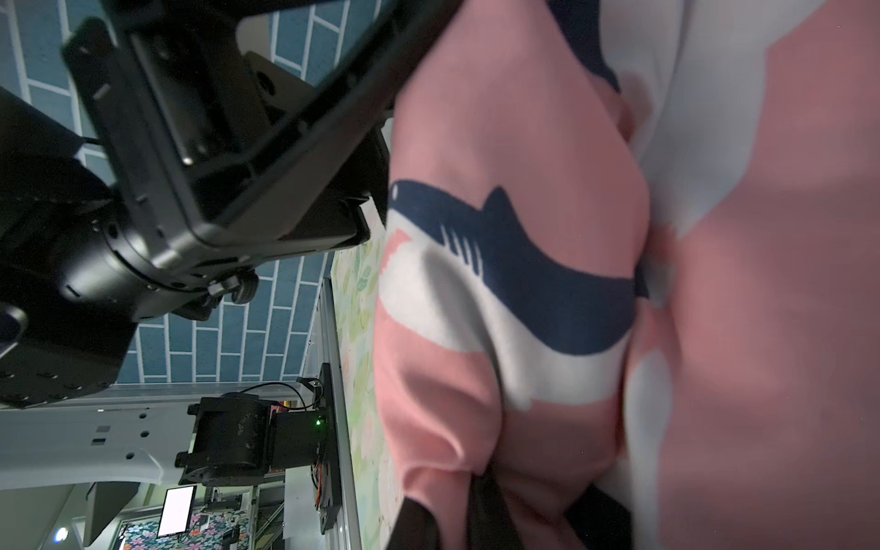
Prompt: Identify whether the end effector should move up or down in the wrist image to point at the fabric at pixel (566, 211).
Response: Up.

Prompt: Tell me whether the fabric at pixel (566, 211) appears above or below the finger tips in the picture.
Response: Above.

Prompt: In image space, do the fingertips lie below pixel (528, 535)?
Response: No.

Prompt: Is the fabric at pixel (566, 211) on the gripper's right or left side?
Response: Right.

